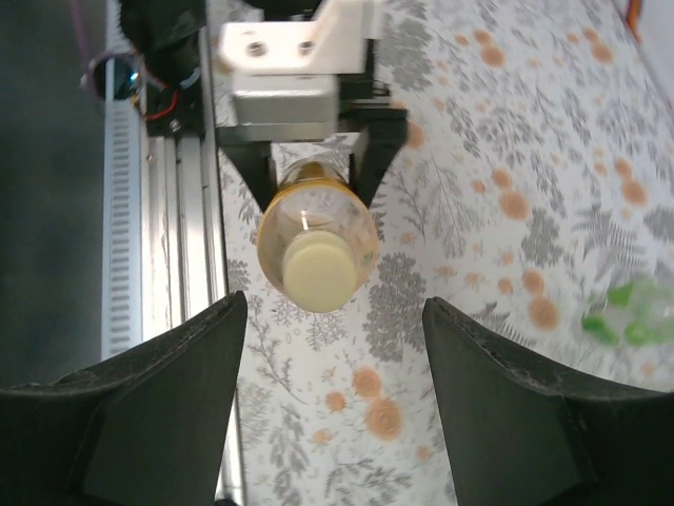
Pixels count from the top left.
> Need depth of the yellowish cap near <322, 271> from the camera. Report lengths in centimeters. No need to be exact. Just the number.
16
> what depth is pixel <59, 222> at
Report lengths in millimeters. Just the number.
463
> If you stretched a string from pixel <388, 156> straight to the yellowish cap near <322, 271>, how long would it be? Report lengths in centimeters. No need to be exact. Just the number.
10
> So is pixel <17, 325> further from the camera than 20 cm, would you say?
yes
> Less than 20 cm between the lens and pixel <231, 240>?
no
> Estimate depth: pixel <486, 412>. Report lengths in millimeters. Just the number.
87
